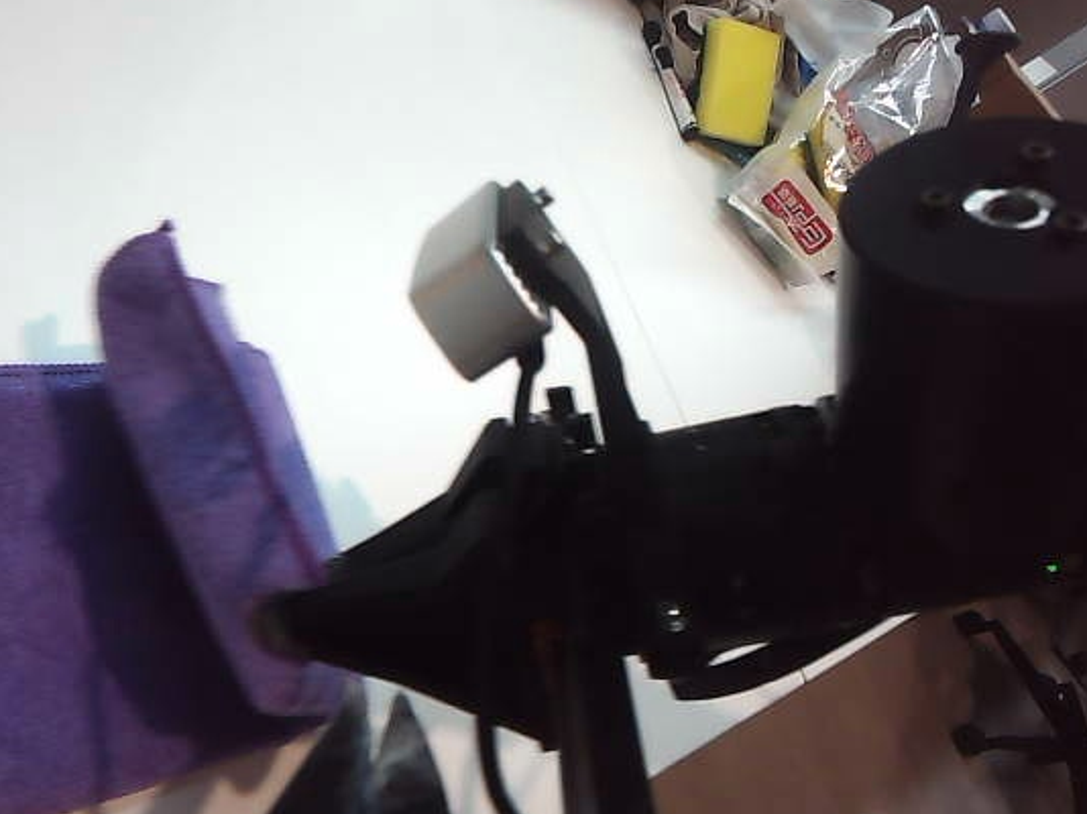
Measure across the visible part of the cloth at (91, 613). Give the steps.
Actual span ~ 14.7 cm
Edge pixels: (13, 366), (145, 785)
Span in pixels = sqrt((145 - 13)**2 + (785 - 366)**2) = 439 px
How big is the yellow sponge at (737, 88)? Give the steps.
Actual span ~ 10.6 cm
Edge pixels: (731, 141), (745, 23)
Span in pixels = sqrt((745 - 731)**2 + (141 - 23)**2) = 119 px
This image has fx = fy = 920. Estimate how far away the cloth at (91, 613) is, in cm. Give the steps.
Distance from the camera = focal length * actual span / span in pixels = 920 * 14.7 / 439 = 30.8 cm
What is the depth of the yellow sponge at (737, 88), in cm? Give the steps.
Distance from the camera = focal length * actual span / span in pixels = 920 * 10.6 / 119 = 81.9 cm
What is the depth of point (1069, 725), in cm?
223.0
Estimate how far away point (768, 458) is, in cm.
22.9
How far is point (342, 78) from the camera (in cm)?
55.1
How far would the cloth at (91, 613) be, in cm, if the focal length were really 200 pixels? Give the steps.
Distance from the camera = focal length * actual span / span in pixels = 200 * 14.7 / 439 = 6.7 cm
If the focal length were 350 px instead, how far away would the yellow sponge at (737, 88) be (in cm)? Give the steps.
Distance from the camera = focal length * actual span / span in pixels = 350 * 10.6 / 119 = 31.2 cm
